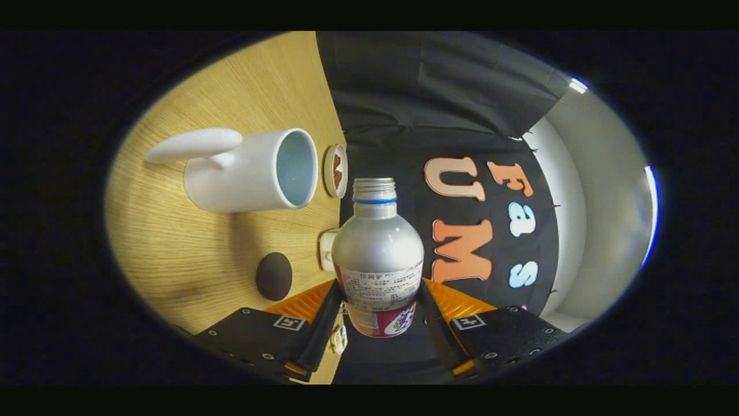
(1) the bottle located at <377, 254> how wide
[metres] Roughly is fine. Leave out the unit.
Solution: 0.06
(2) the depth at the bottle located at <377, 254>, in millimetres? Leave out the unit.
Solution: 104
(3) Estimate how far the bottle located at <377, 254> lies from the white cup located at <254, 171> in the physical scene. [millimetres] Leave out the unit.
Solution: 107
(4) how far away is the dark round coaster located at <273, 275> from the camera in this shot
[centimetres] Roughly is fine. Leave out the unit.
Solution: 26
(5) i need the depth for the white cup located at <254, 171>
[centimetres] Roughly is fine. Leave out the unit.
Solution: 11
